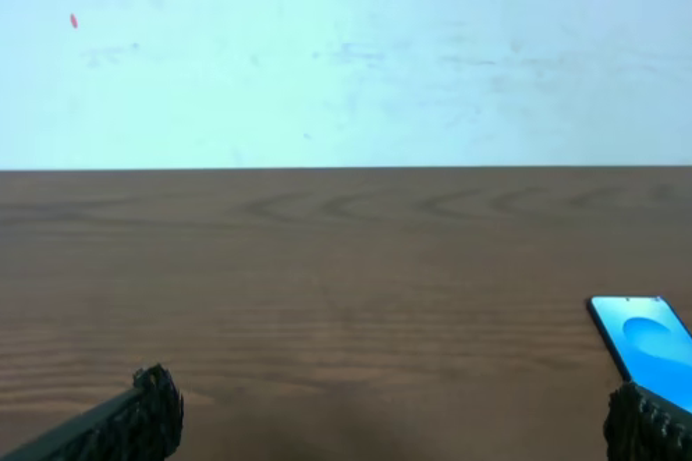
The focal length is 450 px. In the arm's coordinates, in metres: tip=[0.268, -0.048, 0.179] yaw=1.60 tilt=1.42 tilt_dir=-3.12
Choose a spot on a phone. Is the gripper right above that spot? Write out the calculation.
Phone: at (663, 362)
Spot straight below the gripper: below the image
Offset right in the image ≈ 0.223 m
Offset up in the image ≈ 0.182 m
Image right, in the arm's axes = (cos(yaw), sin(yaw)) = (cos(1.60), sin(1.60)) = (-0.029, 1.000)
Image up, in the arm's axes = (-sin(yaw), cos(yaw)) = (-1.000, -0.029)
Move = offset right × image right + offset up × image up = 0.223 × (-0.029, 1.000) + 0.182 × (-1.000, -0.029) = (-0.188, 0.218) m
Target = tip + move = (0.268, -0.048) + (-0.188, 0.218) = (0.080, 0.170) m
Length of the move = √((-0.188)² + 0.218²) = 0.288 m
Lined up (within 0.02 m)? 0.288 ≥ 0.02, so no
